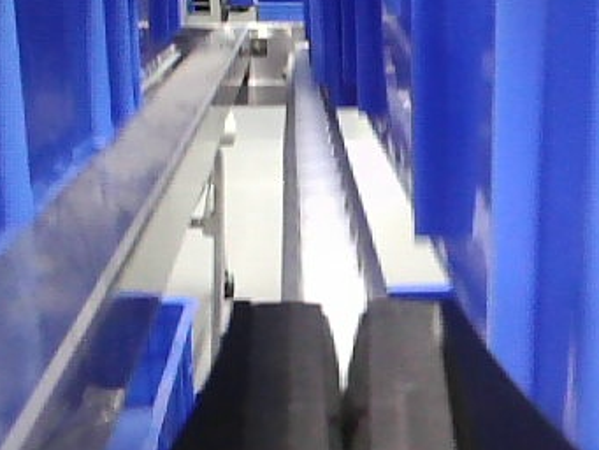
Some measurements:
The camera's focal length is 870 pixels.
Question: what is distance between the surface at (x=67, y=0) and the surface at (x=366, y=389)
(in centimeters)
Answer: roughly 33.7cm

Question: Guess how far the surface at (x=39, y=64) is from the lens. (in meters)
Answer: 0.348m.

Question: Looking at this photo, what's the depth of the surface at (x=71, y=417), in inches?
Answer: The surface at (x=71, y=417) sits about 9.1in away.

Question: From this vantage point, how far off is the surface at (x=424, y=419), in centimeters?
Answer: Roughly 8.7cm.

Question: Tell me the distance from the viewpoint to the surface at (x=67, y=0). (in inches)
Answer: Roughly 15.2in from the viewpoint.

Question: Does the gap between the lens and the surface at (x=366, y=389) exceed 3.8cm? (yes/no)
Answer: yes

